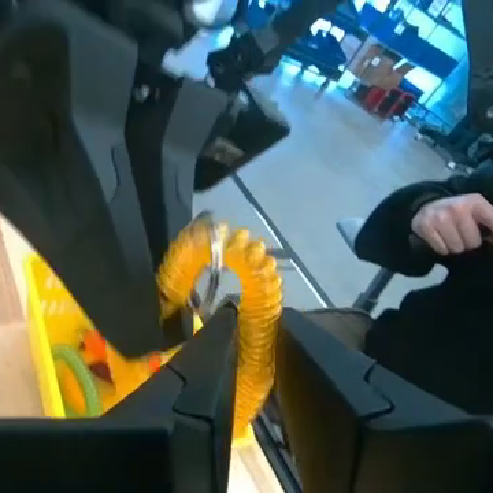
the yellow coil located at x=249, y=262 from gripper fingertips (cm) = 1.9
